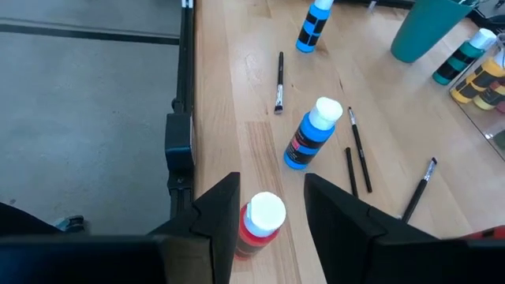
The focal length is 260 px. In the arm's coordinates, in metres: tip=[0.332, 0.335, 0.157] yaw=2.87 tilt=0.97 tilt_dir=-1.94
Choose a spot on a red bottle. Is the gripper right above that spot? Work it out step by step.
Red bottle: pixel (258, 225)
Where the gripper would land: (248, 238)
Error right in the picture ≈ 0.004 m
Error up in the picture ≈ 0.003 m
Picture right, in the arm's axes = (cos(yaw), sin(yaw)) = (cos(2.87), sin(2.87)) = (-0.963, 0.268)
Picture up, in the arm's axes = (-sin(yaw), cos(yaw)) = (-0.268, -0.963)
Move = error right × picture right + error up × picture up = 0.004 × (-0.963, 0.268) + 0.003 × (-0.268, -0.963) = (-0.005, -0.002) m
Target = tip + move = (0.332, 0.335) + (-0.005, -0.002) = (0.327, 0.333) m
Length of the move = √((-0.005)² + (-0.002)²) = 0.005 m
Lined up (within 0.02 m)? 0.005 < 0.02, so yes
